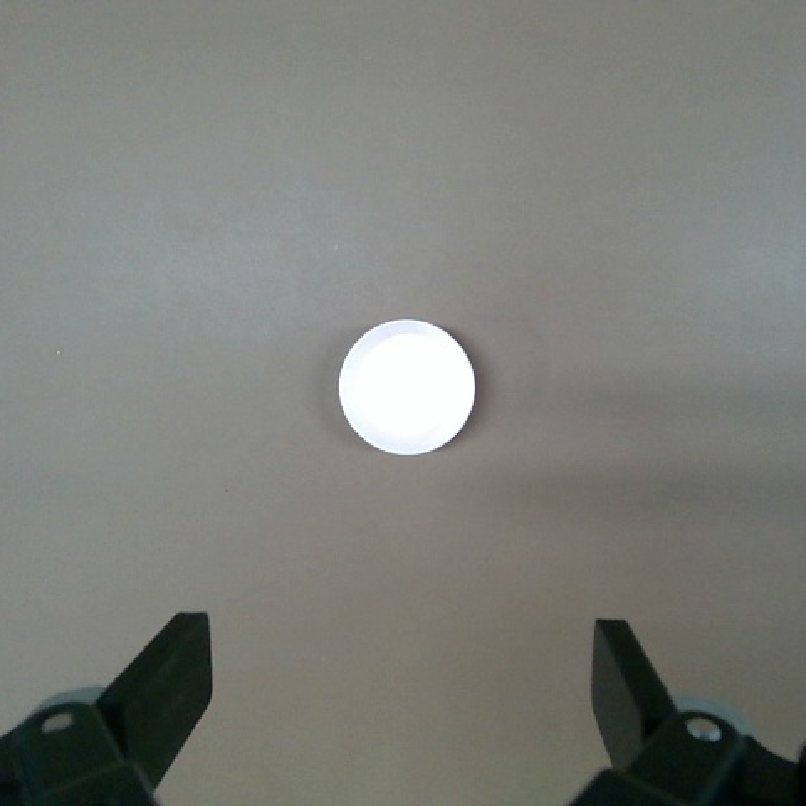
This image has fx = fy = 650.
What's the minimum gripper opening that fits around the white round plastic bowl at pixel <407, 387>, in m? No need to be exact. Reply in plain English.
The width of the white round plastic bowl at pixel <407, 387> is 0.12 metres.
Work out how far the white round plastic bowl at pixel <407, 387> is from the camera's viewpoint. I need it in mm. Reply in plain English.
The camera sees the white round plastic bowl at pixel <407, 387> at a depth of 607 millimetres.
